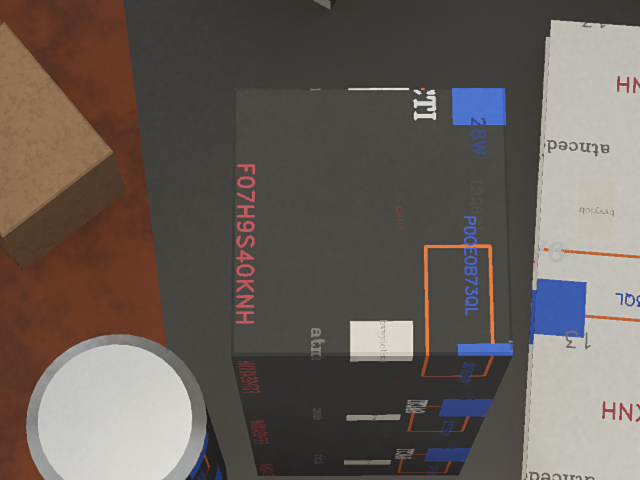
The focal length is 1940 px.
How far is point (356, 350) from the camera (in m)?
0.494
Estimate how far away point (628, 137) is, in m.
0.709
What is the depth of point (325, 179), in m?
0.506
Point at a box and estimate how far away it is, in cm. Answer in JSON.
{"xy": [369, 276], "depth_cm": 49.9}
